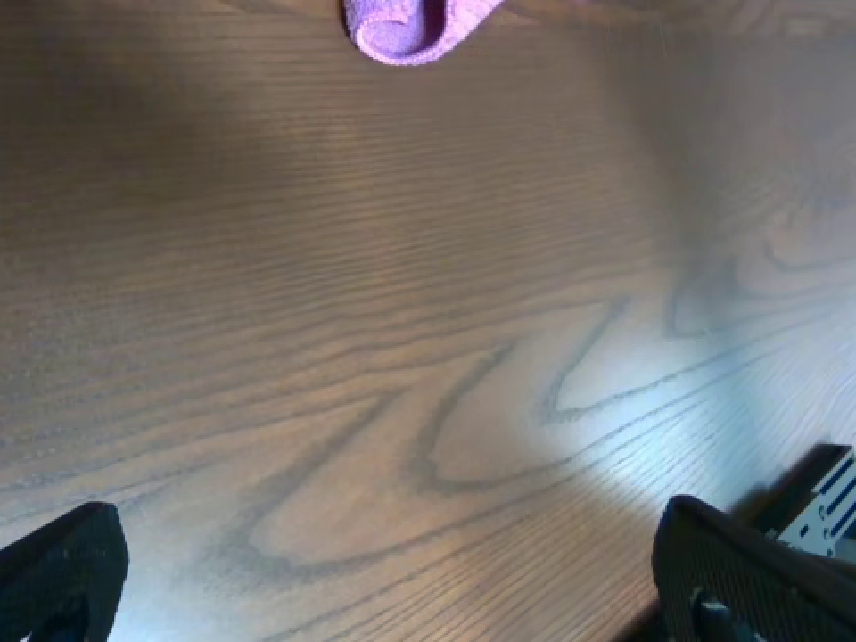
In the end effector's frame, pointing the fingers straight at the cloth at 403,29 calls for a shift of 0.01 m right and 0.08 m up.
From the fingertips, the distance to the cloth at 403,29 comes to 0.27 m.
